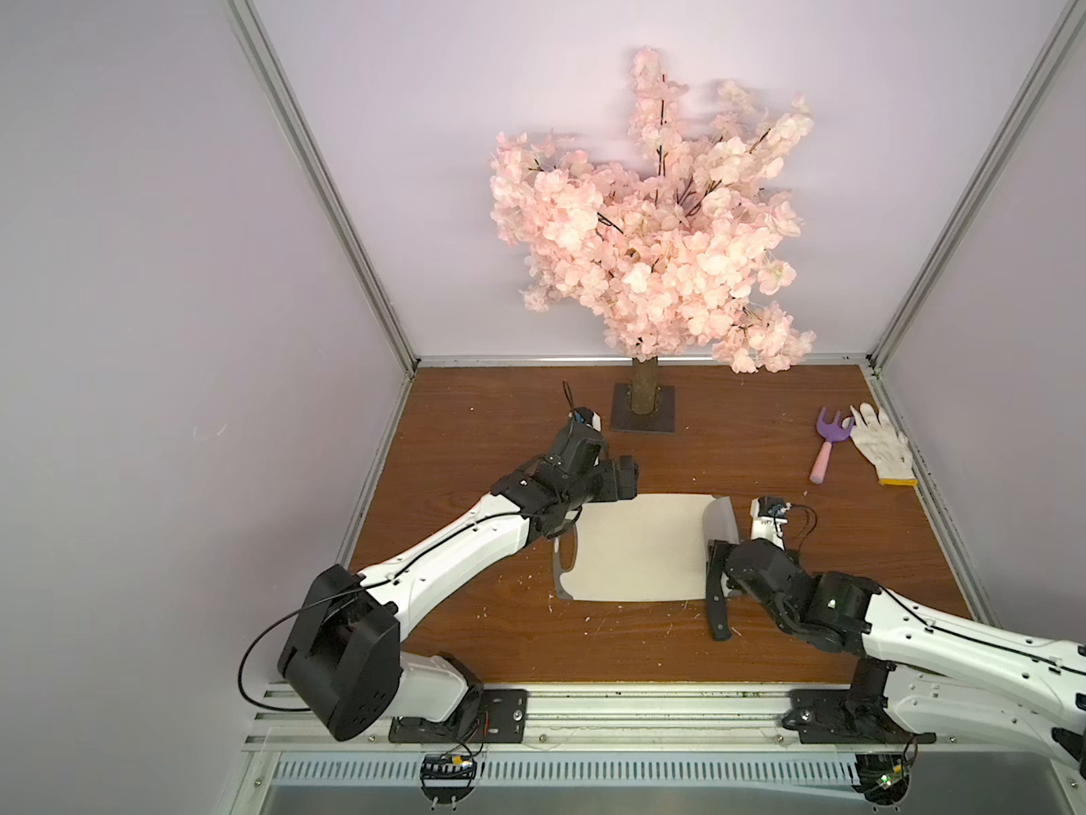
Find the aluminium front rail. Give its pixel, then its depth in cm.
(555, 717), 76.2 cm
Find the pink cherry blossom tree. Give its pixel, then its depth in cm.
(677, 245), 65.9 cm
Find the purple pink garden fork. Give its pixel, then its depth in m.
(834, 431), 1.075 m
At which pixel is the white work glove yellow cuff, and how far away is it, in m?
(890, 452), 1.054 m
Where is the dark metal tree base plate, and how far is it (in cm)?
(623, 416), 112.5 cm
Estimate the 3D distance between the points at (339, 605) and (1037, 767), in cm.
96.0
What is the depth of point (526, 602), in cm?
86.9
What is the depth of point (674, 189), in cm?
80.7
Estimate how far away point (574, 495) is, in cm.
66.7
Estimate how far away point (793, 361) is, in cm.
77.1
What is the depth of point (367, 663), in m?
0.409
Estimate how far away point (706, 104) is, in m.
0.791
